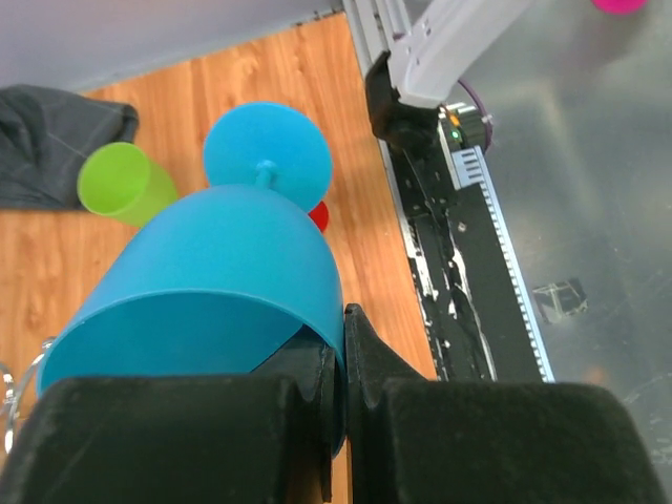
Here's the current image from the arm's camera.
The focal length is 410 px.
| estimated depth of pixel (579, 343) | 18.7 inches |
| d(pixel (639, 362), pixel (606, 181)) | 8.7 inches |
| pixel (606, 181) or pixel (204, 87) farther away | pixel (204, 87) |
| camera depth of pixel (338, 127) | 23.2 inches |
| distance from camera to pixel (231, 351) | 6.1 inches |
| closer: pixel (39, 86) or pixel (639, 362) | pixel (639, 362) |
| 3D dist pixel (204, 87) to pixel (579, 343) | 25.2 inches |
